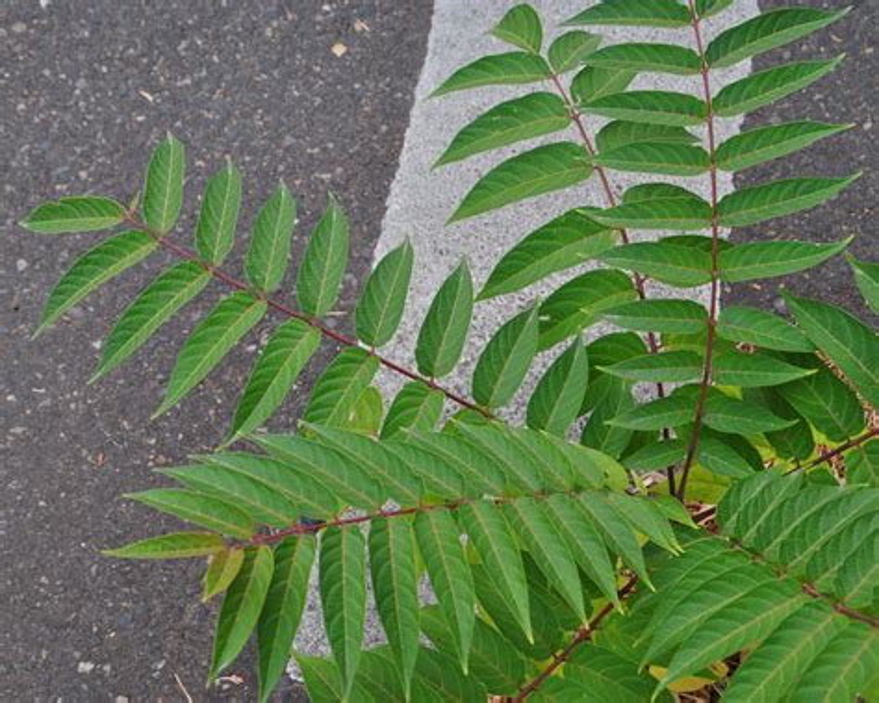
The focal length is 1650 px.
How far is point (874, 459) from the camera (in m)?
0.899
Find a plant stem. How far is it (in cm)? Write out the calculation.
Position in the image: (624, 234)
Endpoints: (557, 75), (672, 494)
Apparent size = √((672 − 557)² + (494 − 75)²) = 434 px
Physical size ≈ 25.6 cm
Distance = focal length × physical size / apparent size = 1650 × 25.6 / 434 = 97.3 cm
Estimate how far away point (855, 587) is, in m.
0.739
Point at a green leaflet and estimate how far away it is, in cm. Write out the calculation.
Position in the image: (449, 577)
Endpoints: (431, 511), (466, 672)
Apparent size = √((466 − 431)² + (672 − 511)²) = 165 px
Physical size ≈ 7.6 cm
Distance = focal length × physical size / apparent size = 1650 × 7.6 / 165 = 76.0 cm
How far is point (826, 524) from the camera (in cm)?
77.9
